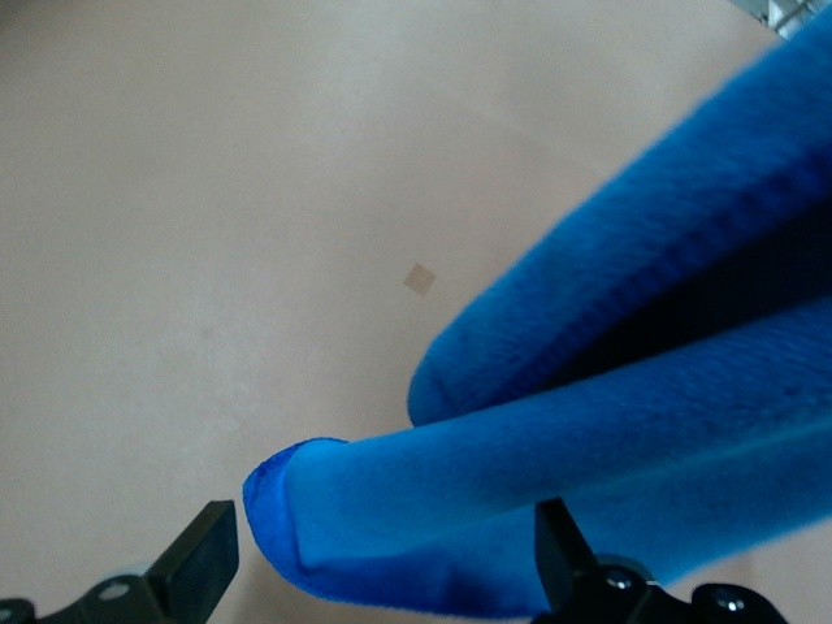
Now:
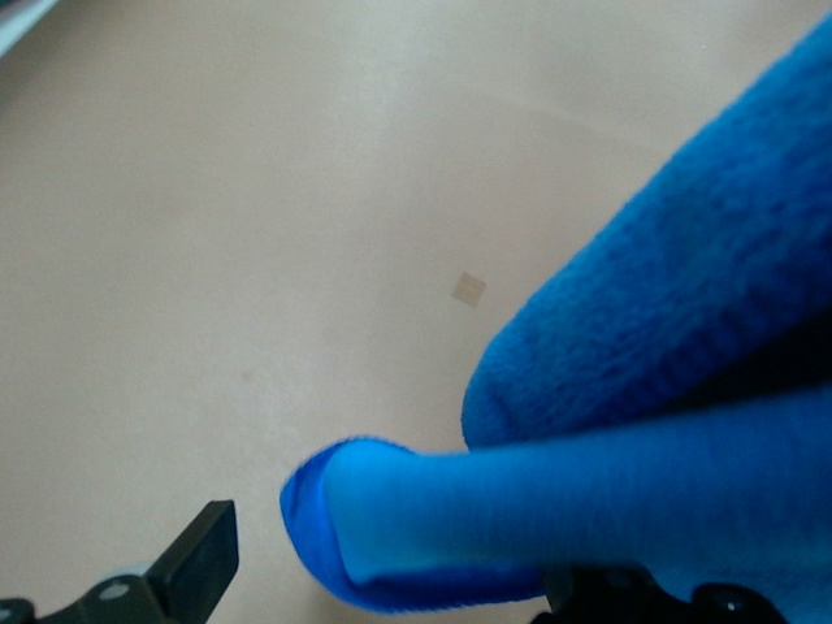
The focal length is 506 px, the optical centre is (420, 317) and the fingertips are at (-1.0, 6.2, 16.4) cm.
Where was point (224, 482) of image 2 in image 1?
[175, 428]
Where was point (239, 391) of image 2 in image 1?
[198, 346]
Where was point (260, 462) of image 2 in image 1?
[211, 412]
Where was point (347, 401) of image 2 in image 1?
[298, 366]
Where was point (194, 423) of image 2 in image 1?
[152, 370]
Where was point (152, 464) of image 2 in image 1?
[109, 404]
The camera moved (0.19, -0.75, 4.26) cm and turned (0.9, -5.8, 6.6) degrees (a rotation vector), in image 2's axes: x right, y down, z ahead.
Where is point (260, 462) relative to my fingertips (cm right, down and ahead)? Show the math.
In image 1: (211, 412)
Lens distortion: small
With the camera's turn undone = (211, 412) rotated by (-0.9, 5.8, -6.6) degrees = (280, 437)
Disparity in y = 437 - 462 = -25 px
Pixels from centre = 437 - 317 = 120 px
Depth = (focal length × move down - pixels from centre × move ahead) / disparity = (506 × (-0.75) - 120 × 4.26) / (-25) = (-379.5 - 511.2) / (-25) = -890.7 / (-25) = 35.6 cm
Right of the camera = (x - centre x) × depth / focal length = (260 - 420) × 35.6 / 506 = -11.3 cm
Down from the camera = (y - centre y) × depth / focal length = (462 - 317) × 35.6 / 506 = 10.2 cm
From the fingertips = (right, down, depth) - fingertips = (-11.3, 10.2, 35.6) - (-1.0, 6.2, 16.4) = (-10.3, 4.0, 19.2) cm
Between the fingers? no
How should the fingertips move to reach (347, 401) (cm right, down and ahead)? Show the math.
In image 1: (298, 366)
Lens distortion: small
With the camera's turn undone = (298, 366) rotated by (-0.9, 5.8, -6.6) degrees = (358, 384)
Disparity in y = 384 - 401 = -17 px
Pixels from centre = 384 - 317 = 67 px
Depth = (focal length × move down - pixels from centre × move ahead) / disparity = (506 × (-0.75) - 67 × 4.26) / (-17) = (-379.5 - 285.42) / (-17) = -664.92 / (-17) = 39.1 cm
Right of the camera = (x - centre x) × depth / focal length = (347 - 420) × 39.1 / 506 = -5.6 cm
Down from the camera = (y - centre y) × depth / focal length = (401 - 317) × 39.1 / 506 = 6.5 cm
From the fingertips = (right, down, depth) - fingertips = (-5.6, 6.5, 39.1) - (-1.0, 6.2, 16.4) = (-4.6, 0.3, 22.7) cm
Between the fingers? no
